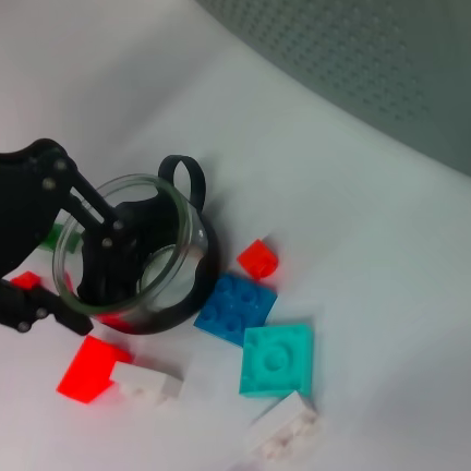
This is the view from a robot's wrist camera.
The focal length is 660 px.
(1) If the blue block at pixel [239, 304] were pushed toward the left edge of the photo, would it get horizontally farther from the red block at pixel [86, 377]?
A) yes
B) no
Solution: B
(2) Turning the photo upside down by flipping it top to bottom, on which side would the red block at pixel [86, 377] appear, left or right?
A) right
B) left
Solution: B
